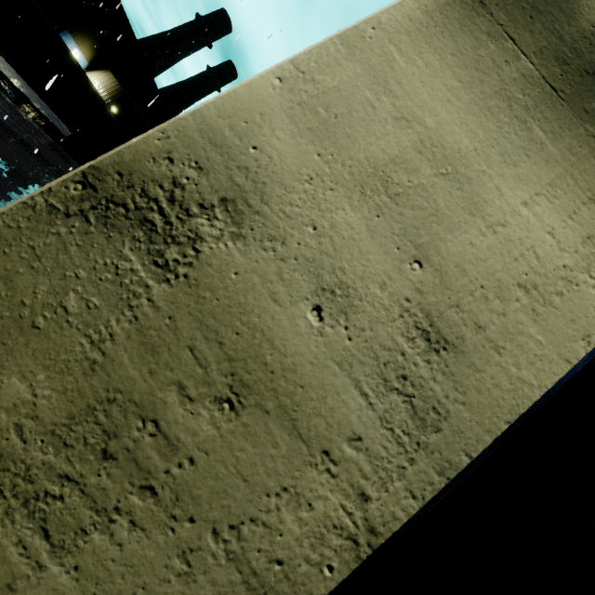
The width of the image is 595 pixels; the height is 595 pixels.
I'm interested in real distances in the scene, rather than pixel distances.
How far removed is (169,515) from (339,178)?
71 cm

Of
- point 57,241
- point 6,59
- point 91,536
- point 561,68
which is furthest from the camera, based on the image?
point 6,59

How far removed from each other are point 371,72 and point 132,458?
3.07 feet

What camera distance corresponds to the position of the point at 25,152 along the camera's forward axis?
12734mm

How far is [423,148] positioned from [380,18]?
0.35m

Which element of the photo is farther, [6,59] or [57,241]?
[6,59]

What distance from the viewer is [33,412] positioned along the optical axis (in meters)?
0.51

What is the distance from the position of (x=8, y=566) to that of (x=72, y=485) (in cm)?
14

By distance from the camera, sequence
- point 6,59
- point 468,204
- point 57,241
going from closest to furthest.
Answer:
point 57,241 → point 468,204 → point 6,59

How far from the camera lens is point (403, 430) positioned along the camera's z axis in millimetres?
566

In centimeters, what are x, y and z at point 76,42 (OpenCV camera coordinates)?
(-2210, -2555, 2978)

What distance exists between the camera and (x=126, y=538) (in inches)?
19.5

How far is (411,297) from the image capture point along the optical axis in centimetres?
61

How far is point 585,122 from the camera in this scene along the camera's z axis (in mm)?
725

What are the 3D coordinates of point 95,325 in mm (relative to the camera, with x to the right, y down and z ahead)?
(-370, 52, 544)

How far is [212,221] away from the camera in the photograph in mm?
596

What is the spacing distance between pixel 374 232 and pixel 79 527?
0.75m

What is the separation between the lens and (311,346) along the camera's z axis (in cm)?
58

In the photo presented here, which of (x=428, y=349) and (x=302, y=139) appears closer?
(x=428, y=349)

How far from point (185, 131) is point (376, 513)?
83 cm

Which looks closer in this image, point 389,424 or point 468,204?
point 389,424

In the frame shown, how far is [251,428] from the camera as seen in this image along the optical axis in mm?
542

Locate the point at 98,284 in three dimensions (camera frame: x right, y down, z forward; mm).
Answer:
(-372, -23, 556)
